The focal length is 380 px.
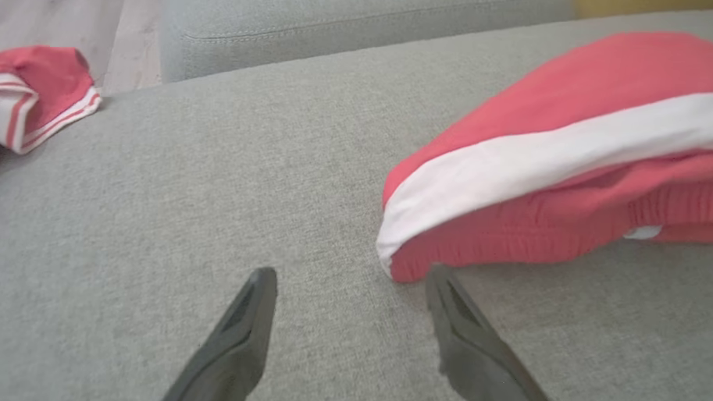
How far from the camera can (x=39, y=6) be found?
1.443 meters

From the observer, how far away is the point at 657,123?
11.9 cm

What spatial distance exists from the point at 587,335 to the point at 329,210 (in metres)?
0.118

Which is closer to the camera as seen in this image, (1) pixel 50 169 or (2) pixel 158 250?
(2) pixel 158 250

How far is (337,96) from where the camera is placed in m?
0.260

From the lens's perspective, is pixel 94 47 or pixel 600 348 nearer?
pixel 600 348

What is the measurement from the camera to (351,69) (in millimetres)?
294

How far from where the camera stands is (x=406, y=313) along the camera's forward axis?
0.474 feet

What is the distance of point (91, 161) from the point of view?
8.66 inches

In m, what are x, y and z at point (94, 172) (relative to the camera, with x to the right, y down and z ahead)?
(-0.148, -0.016, 0.213)

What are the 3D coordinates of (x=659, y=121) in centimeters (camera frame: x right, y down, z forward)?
(9.4, -2.5, 12.0)

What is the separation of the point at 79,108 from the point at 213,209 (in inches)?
6.53

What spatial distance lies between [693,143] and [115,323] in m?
0.208

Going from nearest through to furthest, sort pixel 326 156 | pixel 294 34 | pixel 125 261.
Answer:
pixel 125 261, pixel 326 156, pixel 294 34

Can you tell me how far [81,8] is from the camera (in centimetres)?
140.7

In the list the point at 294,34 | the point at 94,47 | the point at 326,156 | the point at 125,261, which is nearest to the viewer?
the point at 125,261

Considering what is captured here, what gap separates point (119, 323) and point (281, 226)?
7.7cm

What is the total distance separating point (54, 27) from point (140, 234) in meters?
1.568

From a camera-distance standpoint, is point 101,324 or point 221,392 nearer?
point 221,392

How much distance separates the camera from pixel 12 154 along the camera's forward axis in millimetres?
231

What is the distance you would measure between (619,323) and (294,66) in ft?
0.879

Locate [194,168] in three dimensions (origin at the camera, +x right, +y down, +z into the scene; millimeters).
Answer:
(-88, -17, 208)

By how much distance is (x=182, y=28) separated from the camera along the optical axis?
17.88 inches
